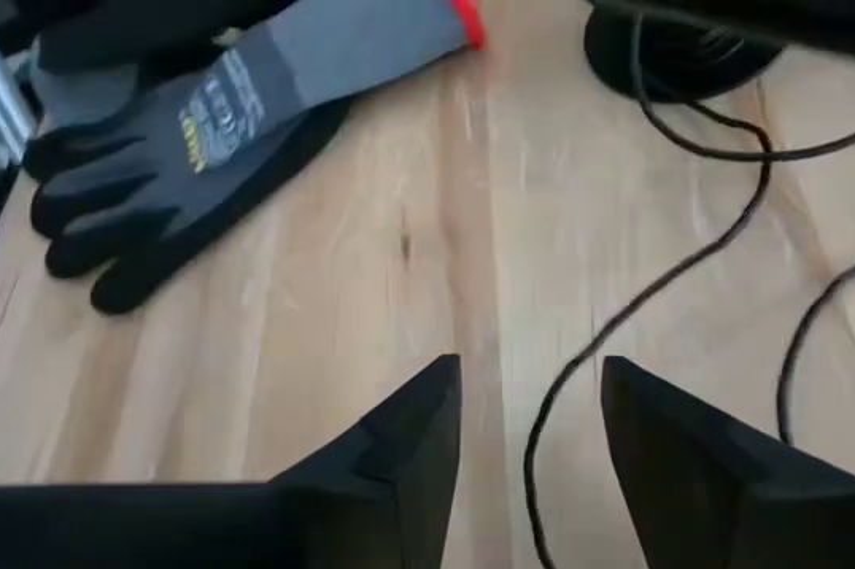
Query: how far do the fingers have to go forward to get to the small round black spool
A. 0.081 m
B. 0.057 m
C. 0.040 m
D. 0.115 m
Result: A. 0.081 m
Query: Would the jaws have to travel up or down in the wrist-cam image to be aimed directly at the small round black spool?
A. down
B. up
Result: B. up
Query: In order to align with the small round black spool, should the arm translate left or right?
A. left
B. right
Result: B. right
